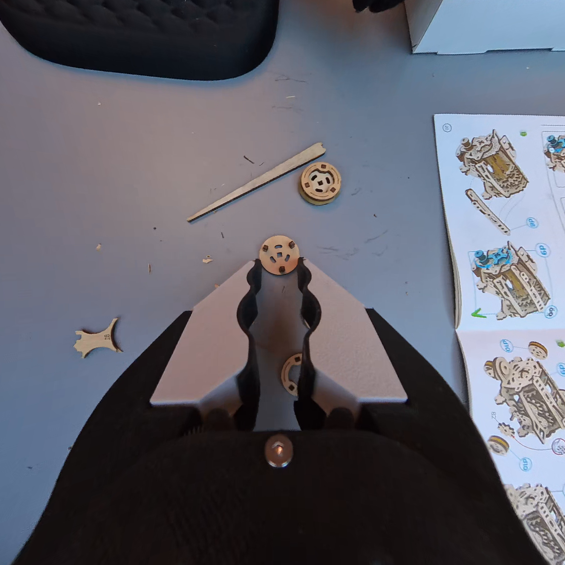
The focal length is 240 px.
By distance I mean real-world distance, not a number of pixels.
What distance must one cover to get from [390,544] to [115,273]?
6.80 inches

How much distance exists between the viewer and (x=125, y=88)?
166 millimetres

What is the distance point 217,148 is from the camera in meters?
0.164

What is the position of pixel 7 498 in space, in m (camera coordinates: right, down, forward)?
(-0.152, 0.119, 0.133)

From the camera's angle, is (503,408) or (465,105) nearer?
(503,408)

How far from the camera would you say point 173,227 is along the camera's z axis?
15.6 centimetres

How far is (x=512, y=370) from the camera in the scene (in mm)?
151

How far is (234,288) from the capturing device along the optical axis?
0.107 meters

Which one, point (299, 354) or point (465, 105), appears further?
point (465, 105)

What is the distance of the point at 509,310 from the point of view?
15.6cm

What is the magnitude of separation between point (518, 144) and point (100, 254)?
0.298m

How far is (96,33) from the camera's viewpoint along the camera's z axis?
0.492 ft

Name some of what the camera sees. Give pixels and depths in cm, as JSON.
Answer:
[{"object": "black padded chair seat", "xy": [136, 33], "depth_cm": 15.1}, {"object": "open instruction booklet", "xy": [508, 275], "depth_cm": 15.8}, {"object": "thin wooden stick", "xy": [255, 182], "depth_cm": 15.9}, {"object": "white box", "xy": [492, 24], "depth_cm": 16.3}, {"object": "grey table", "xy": [120, 182], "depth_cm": 15.8}, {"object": "wood offcut", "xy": [97, 339], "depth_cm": 14.3}]

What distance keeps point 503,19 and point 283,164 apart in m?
0.175

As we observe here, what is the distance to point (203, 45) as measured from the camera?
0.154 meters

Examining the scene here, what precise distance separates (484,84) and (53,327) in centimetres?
33.9

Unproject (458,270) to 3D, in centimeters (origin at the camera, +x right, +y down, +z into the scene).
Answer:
(11.4, -0.8, 15.6)

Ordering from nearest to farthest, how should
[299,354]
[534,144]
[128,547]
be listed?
[128,547] → [299,354] → [534,144]
